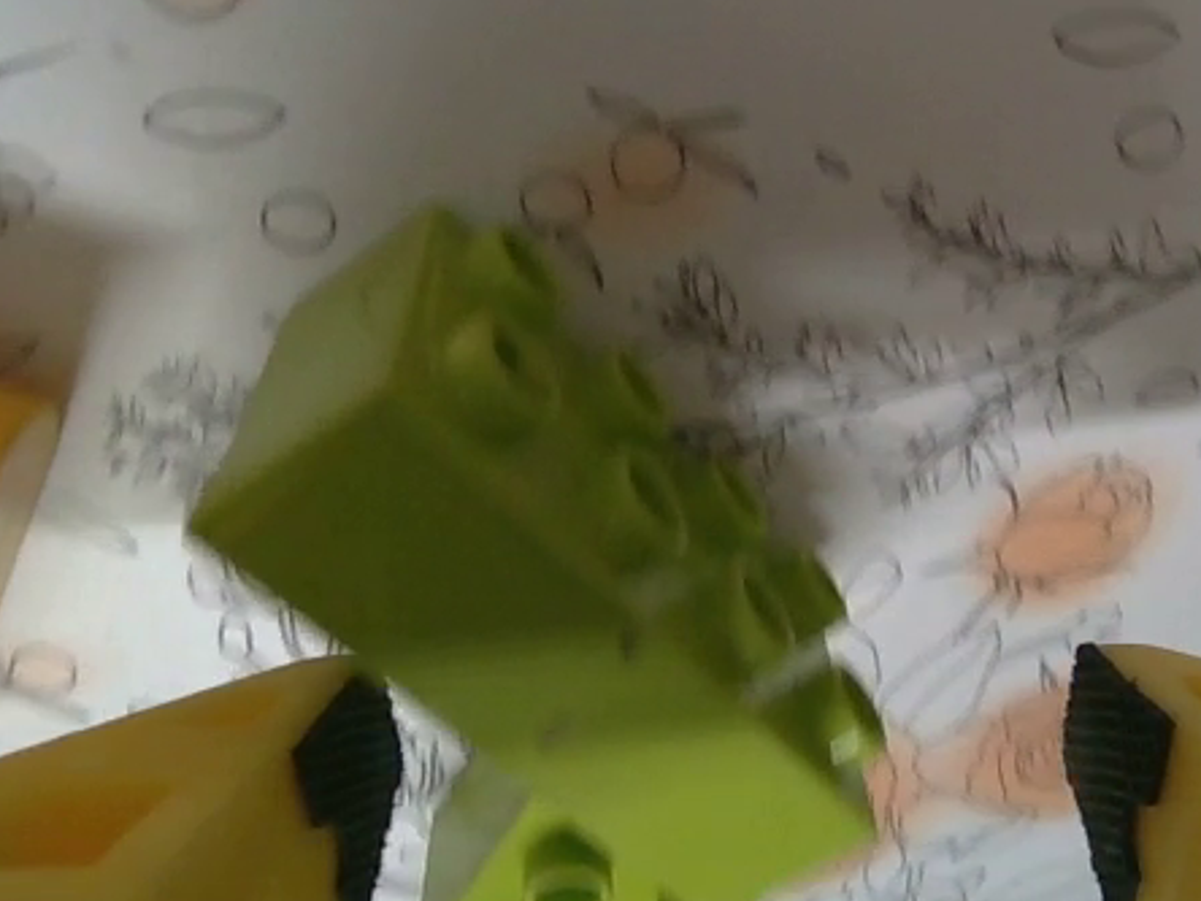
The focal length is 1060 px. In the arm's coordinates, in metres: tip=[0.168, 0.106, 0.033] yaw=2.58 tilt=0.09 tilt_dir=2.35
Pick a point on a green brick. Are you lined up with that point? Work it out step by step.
Green brick: pixel (550, 542)
Where the gripper would land: (732, 699)
Gap right in the image ≈ -0.014 m
Gap up in the image ≈ 0.026 m
Image right, in the arm's axes = (cos(yaw), sin(yaw)) = (cos(2.58), sin(2.58)) = (-0.846, 0.533)
Image up, in the arm's axes = (-sin(yaw), cos(yaw)) = (-0.533, -0.846)
Move = gap right * image right + gap up * image up = -0.014 * (-0.846, 0.533) + 0.026 * (-0.533, -0.846) = (-0.002, -0.029) m
New position = tip + move = (0.168, 0.106) + (-0.002, -0.029) = (0.166, 0.077) m
Length of the move = sqrt((-0.002)^2 + (-0.029)^2) = 0.029 m
Lined up (within 0.02 m)? 0.029 >= 0.02, so no
